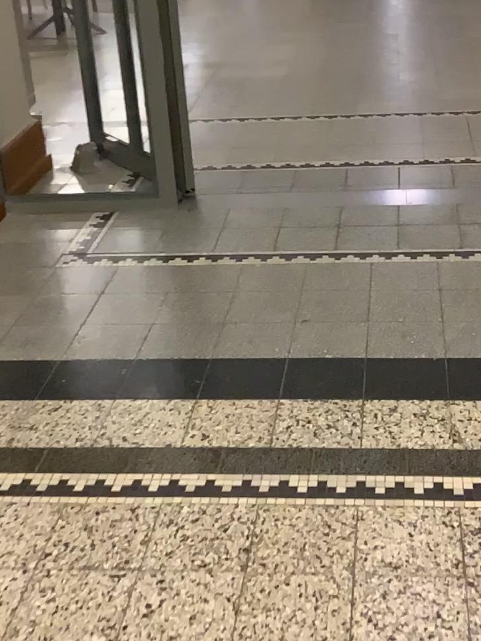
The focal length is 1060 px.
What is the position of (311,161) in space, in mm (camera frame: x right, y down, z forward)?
(278, -626, 4134)

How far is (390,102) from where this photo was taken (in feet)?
15.4

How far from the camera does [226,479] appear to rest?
2.29m

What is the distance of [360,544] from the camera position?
208 cm

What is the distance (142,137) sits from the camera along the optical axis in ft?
13.2

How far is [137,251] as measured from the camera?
344cm

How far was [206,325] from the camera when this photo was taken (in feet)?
9.62

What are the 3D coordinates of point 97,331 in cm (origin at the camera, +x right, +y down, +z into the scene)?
(-39, 3, 296)

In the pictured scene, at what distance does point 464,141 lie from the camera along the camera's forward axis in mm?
4208

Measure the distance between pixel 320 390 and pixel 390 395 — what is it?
0.55ft

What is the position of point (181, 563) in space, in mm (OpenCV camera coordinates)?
(-109, 454, 2066)

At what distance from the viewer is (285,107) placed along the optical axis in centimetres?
475

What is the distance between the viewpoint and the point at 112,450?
243cm
